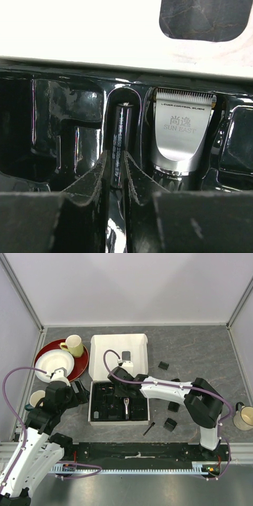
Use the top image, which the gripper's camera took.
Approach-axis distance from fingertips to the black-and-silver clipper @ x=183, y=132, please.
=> 1.0 centimeters
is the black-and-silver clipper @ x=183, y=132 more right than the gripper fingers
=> yes
